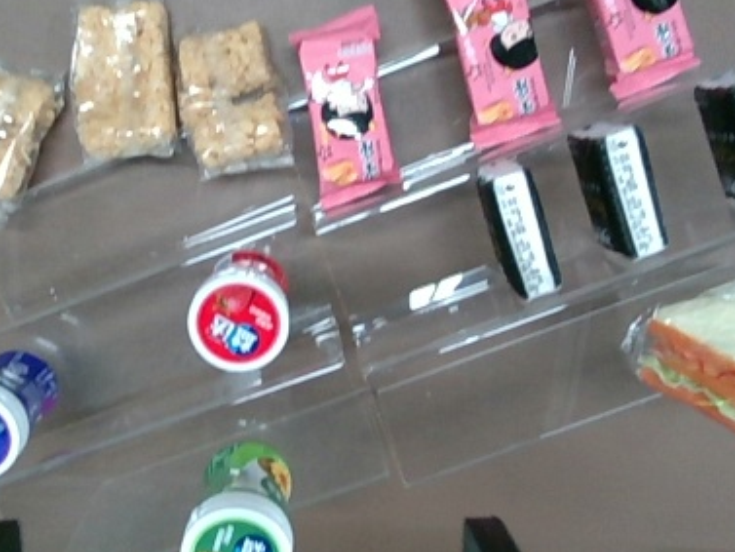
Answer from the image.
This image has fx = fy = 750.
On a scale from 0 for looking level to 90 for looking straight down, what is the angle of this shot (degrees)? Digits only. 78
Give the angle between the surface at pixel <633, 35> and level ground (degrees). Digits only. 1
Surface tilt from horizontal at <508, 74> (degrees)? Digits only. 3
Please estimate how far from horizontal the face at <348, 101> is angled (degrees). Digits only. 1
